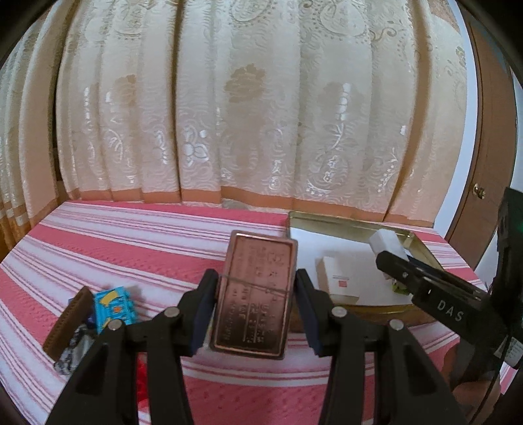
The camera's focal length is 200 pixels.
How wide is the copper tin, for grasping purposes? A rough figure will do.
I'd put it at 4 centimeters.
depth of the copper tin
A rough figure will do.
10 centimeters from the camera.
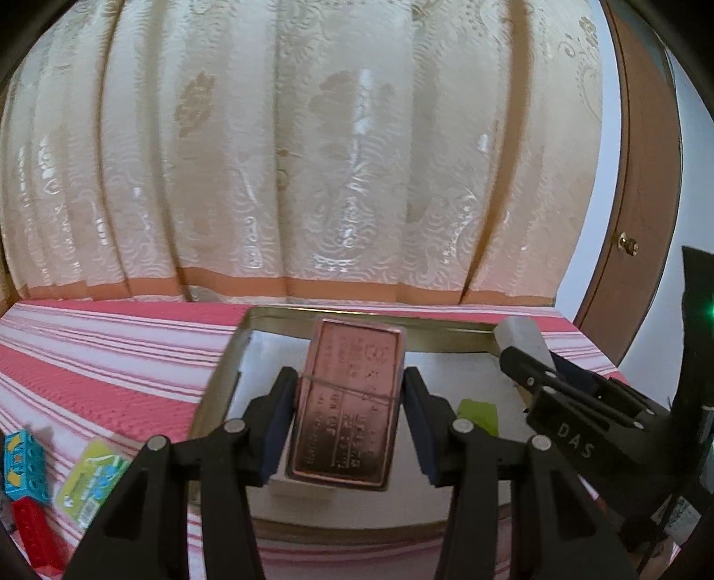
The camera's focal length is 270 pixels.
How wide is the embossed metal case, for grasping purposes? A rough figure will do.
I'd put it at 4 centimeters.
depth of the cream patterned curtain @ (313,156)
A rough figure will do.
28 centimeters from the camera.
